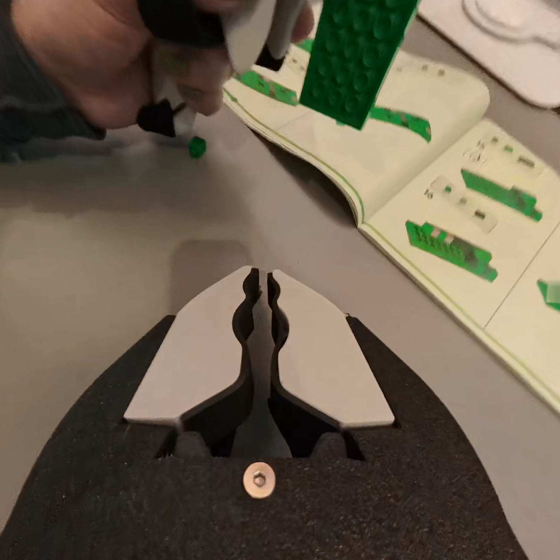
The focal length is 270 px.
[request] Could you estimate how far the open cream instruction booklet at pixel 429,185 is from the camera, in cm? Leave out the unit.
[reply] 21.9
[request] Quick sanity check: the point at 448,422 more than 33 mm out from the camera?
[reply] Yes
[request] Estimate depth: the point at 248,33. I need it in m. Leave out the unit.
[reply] 0.111
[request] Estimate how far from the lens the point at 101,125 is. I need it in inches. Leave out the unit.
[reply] 5.9
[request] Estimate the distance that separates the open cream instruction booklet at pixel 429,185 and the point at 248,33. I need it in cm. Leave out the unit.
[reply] 16.8
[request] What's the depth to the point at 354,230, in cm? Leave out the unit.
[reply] 19.4
